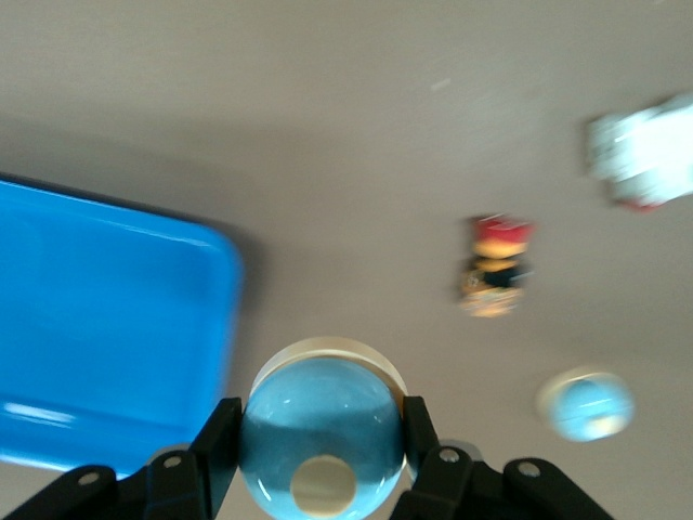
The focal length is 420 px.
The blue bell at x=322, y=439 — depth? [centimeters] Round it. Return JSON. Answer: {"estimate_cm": 12}
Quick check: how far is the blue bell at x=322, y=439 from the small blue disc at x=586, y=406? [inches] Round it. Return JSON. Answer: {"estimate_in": 13}
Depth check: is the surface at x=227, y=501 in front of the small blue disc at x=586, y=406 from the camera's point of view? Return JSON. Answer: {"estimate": false}
